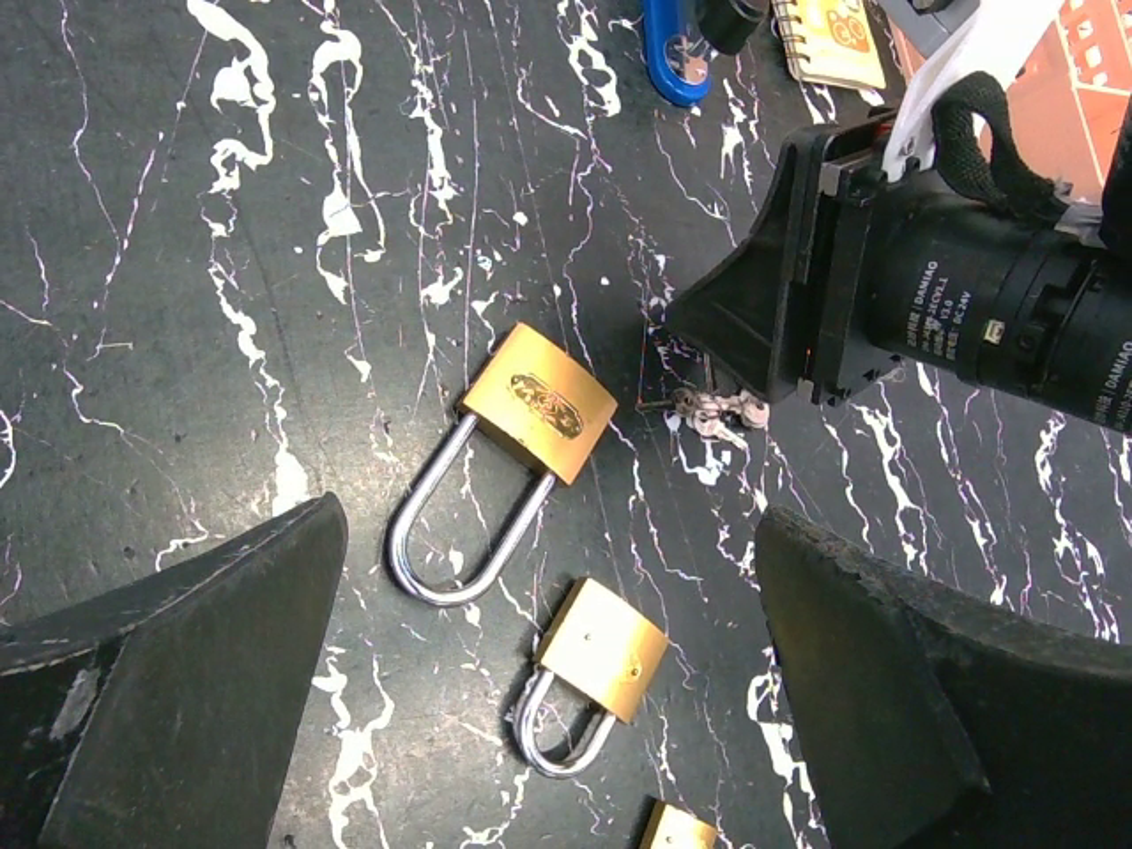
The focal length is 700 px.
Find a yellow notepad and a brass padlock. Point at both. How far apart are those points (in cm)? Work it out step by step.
Yellow notepad: at (826, 36), depth ≈ 42.2 cm
Brass padlock: at (533, 397), depth ≈ 28.0 cm
Gap in the image plane ≈ 28.9 cm
Depth gap = 42.2 - 28.0 = 14.2 cm
Straight-line distance = sqrt(gap in the image plane^2 + depth gap^2) = sqrt(28.9^2 + 14.2^2) = 32.2 cm
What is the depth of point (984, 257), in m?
0.208
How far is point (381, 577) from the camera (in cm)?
25.7
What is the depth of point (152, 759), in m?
0.080
